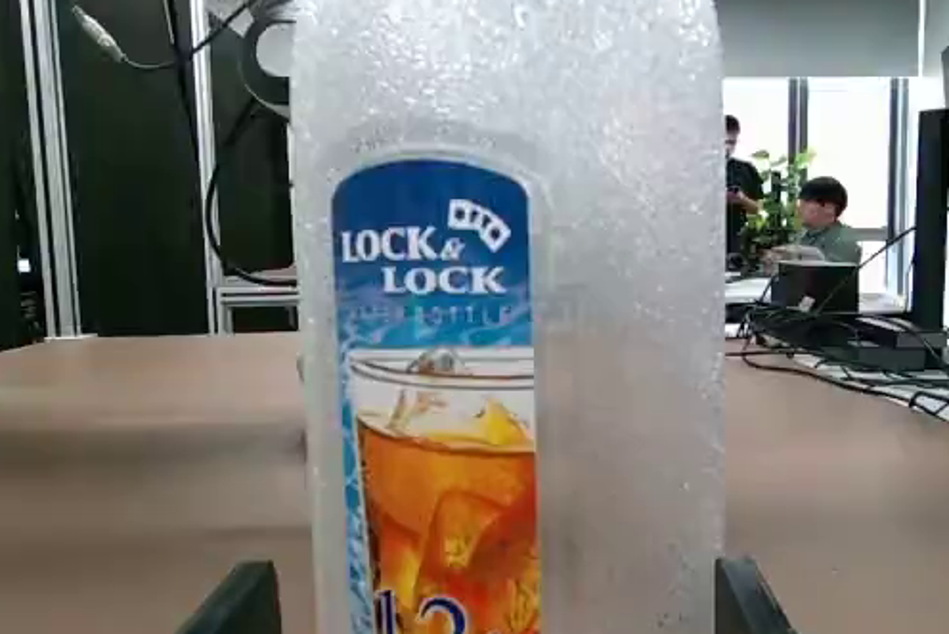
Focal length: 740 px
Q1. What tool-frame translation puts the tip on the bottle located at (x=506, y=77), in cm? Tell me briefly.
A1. Estimate: 0.3 centimetres right, 9.6 centimetres up and 2.5 centimetres back.

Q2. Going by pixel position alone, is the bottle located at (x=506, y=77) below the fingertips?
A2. No.

